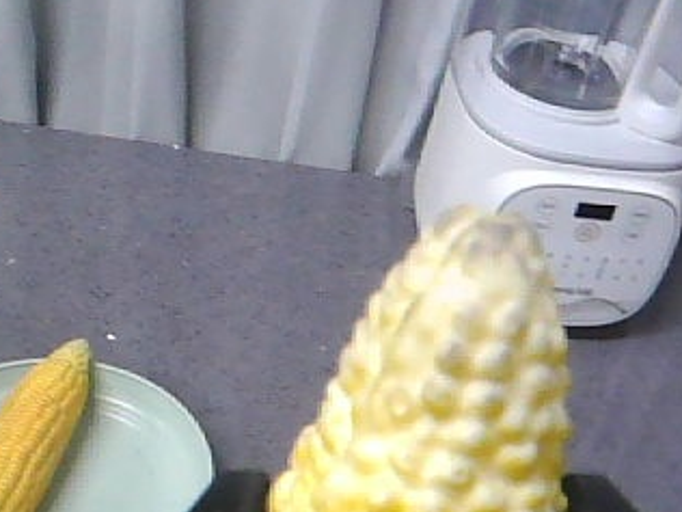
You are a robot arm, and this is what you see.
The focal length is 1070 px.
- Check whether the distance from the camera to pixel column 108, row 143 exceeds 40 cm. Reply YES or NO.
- YES.
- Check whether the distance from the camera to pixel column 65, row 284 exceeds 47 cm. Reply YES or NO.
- YES.
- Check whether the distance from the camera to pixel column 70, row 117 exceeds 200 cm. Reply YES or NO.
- NO.
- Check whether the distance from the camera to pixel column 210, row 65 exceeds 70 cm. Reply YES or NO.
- YES.
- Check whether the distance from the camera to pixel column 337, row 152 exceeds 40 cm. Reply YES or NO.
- YES.
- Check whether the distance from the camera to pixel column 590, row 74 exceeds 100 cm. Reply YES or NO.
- NO.
